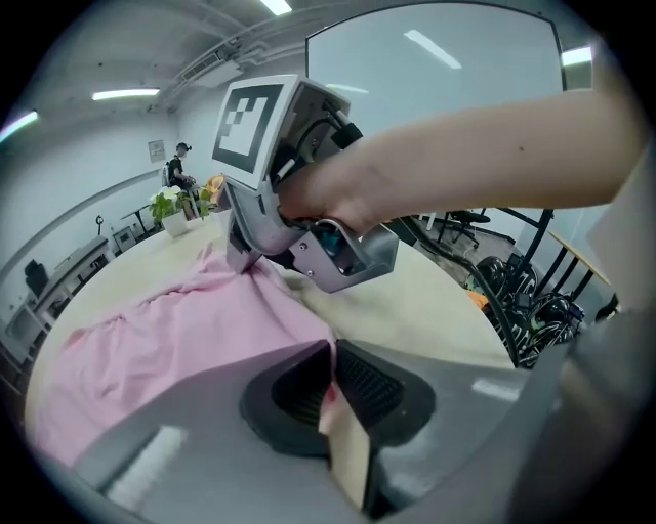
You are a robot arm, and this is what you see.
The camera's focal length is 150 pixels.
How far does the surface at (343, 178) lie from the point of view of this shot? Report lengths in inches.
roughly 4.0 inches
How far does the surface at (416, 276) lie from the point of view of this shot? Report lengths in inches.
roughly 8.7 inches
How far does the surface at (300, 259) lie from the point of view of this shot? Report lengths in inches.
roughly 5.0 inches
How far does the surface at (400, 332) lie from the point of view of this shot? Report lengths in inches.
roughly 5.8 inches
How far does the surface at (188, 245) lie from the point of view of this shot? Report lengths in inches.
roughly 12.0 inches
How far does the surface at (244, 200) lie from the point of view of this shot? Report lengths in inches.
roughly 4.0 inches
